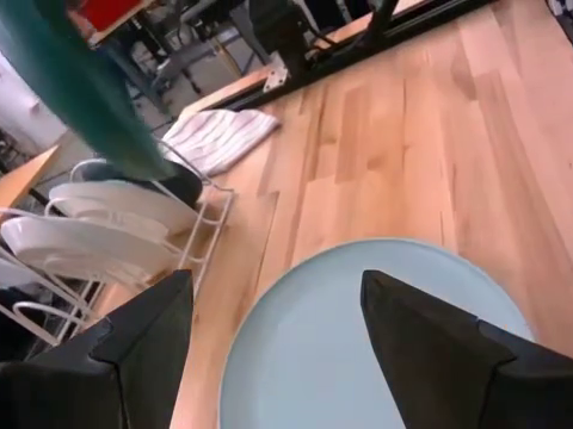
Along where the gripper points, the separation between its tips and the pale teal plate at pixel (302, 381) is 189 millimeters.
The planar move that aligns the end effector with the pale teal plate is 44 millimeters to the right and 210 millimeters down.
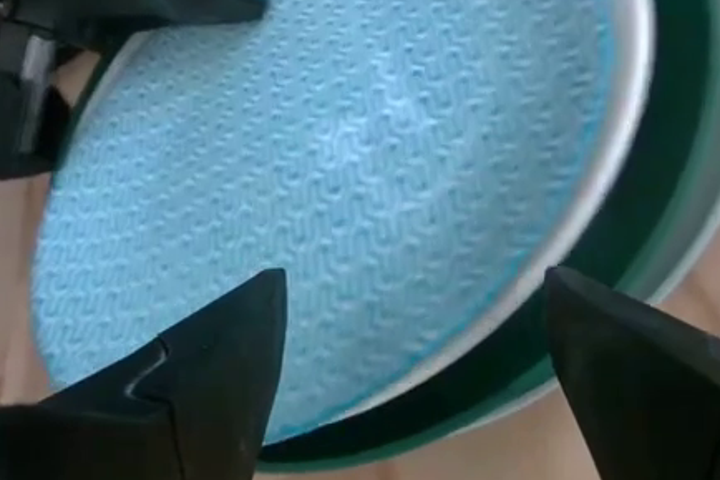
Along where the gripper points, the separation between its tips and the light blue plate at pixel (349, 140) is 89 millimeters.
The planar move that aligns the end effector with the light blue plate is 22 millimeters to the left and 9 millimeters up.
